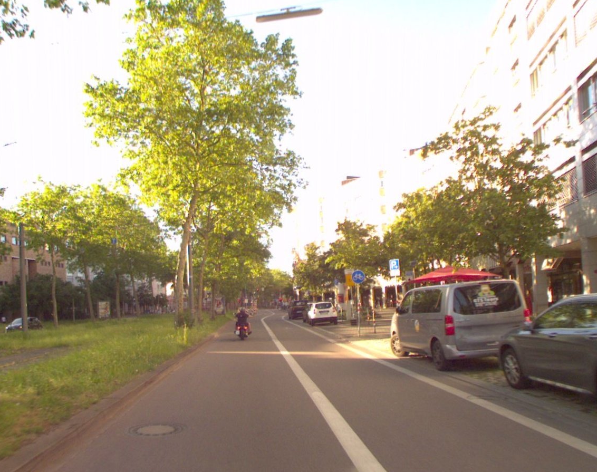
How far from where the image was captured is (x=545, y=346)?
764cm

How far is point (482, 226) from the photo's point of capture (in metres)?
21.2

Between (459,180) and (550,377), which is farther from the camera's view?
(459,180)

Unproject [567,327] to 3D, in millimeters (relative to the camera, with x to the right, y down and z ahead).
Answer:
(3606, 1277, 7317)

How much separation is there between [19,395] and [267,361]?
767 cm

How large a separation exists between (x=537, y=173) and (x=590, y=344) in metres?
17.7

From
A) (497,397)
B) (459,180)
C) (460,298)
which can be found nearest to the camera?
(497,397)

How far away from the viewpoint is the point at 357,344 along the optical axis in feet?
65.0

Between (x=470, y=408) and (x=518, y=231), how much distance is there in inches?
606

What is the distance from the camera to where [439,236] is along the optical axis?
21.7m

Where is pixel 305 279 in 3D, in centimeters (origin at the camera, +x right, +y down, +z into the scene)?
(57, 607, 7041)

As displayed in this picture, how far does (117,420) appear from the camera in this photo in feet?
21.5

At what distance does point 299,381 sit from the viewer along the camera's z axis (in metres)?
10.3

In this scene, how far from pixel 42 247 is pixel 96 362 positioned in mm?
36550

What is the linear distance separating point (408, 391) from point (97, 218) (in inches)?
1805

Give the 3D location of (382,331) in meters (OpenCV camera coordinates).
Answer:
(4.14, 4.92, 26.38)

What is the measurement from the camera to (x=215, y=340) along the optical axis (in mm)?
24737

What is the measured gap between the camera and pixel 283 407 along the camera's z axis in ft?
24.2

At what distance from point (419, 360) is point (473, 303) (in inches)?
124

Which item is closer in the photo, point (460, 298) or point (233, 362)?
point (460, 298)

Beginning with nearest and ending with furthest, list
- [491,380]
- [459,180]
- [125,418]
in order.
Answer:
[125,418], [491,380], [459,180]

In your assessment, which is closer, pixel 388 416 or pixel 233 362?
pixel 388 416

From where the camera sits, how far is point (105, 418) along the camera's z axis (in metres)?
6.55
